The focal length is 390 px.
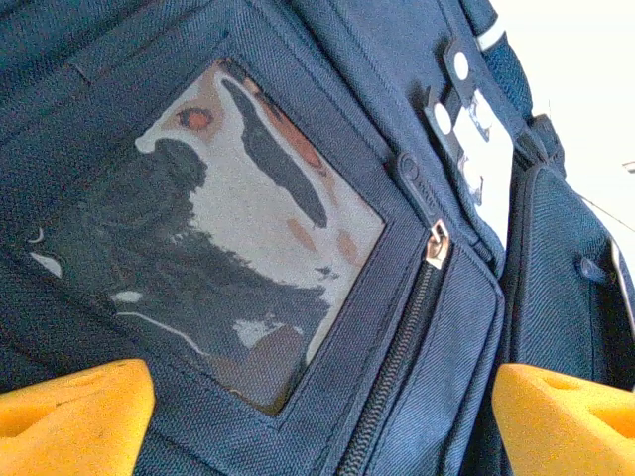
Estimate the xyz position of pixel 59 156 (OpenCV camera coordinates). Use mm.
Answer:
(-58, -19, 88)

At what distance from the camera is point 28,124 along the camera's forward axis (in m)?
0.086

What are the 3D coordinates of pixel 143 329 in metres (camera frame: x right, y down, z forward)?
(-0.040, 0.021, 0.091)

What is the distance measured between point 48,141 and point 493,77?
26.5 cm

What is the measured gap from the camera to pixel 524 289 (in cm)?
18.3

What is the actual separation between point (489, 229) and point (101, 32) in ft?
0.553

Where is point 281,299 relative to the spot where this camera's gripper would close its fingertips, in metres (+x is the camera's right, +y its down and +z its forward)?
(-0.011, -0.017, 0.020)

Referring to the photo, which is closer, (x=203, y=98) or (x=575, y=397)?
(x=575, y=397)

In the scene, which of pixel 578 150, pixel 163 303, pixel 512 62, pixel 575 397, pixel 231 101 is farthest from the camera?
pixel 578 150

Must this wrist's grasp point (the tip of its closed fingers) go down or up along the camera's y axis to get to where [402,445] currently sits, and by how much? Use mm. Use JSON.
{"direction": "down", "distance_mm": 31}

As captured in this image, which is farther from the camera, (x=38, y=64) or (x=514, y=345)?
(x=514, y=345)

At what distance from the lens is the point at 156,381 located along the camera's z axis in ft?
0.300

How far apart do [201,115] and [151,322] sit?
0.189 feet

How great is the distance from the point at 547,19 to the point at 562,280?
0.968 feet

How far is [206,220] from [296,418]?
6.0 cm

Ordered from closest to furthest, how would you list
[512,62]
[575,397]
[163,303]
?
[575,397] < [163,303] < [512,62]

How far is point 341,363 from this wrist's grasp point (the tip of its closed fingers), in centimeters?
2.8

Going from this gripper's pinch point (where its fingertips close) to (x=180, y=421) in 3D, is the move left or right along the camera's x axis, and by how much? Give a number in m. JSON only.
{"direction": "left", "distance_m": 0.034}

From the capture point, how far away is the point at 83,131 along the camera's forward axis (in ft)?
0.304

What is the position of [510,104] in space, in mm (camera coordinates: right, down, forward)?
(134, -93, 268)

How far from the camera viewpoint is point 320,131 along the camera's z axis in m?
0.136

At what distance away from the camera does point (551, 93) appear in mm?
442

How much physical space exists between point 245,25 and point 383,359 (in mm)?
116

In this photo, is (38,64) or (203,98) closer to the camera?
(38,64)

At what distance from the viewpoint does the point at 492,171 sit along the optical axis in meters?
0.210

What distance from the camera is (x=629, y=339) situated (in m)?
0.225

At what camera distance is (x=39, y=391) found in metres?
0.074
